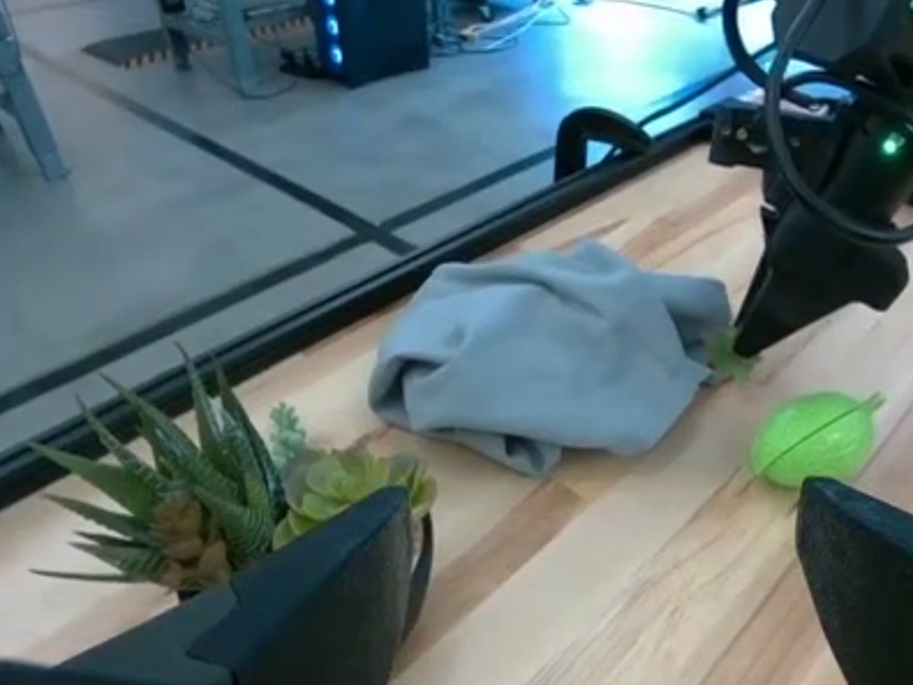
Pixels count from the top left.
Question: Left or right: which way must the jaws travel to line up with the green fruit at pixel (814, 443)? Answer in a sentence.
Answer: Pretty sure it's right.

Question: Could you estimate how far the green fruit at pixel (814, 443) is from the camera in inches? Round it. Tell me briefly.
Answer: Maybe 15 in.

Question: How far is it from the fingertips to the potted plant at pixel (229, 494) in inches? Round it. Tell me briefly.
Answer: My estimate: 8 in.

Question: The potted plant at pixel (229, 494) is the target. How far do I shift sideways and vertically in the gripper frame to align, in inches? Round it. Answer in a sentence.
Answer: Go 5 in to the left and 3 in down.

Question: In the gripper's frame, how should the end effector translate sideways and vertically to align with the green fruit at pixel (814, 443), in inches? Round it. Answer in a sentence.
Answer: In the tool frame, pointing the fingers straight at the green fruit at pixel (814, 443) calls for a shift of 5 in to the right and 4 in down.

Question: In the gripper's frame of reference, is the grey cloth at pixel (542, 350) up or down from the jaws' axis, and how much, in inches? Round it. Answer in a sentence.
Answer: The up/down offset of the grey cloth at pixel (542, 350) from the tool axis, in the gripper's own frame, is 3 in down.

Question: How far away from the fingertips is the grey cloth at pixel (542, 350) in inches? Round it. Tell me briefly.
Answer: Estimated at 12 in.

